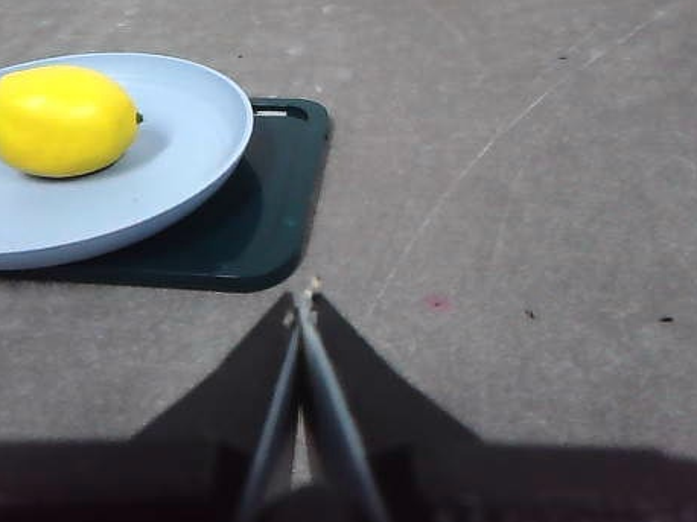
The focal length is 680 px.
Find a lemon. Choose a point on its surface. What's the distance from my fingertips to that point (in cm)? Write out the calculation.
Where the fingertips would meet: pixel (306, 342), depth ≈ 12.3 cm
Lemon: pixel (58, 122), depth ≈ 33.0 cm
Ahead = object depth − fingertip depth = 33.0 − 12.3 = 20.7 cm
Right of the fingertips ≈ -11.7 cm
Down from the fingertips ≈ -5.6 cm
Distance = √(ahead² + right² + down²) = √(20.7² + (-11.7)² + (-5.6)²) = 24.4 cm
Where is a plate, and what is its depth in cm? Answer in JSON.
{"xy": [184, 142], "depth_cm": 37.8}
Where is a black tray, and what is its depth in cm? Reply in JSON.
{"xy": [259, 210], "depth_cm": 33.8}
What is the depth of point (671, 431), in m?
0.235
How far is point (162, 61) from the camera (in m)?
0.423
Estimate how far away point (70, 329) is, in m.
0.286
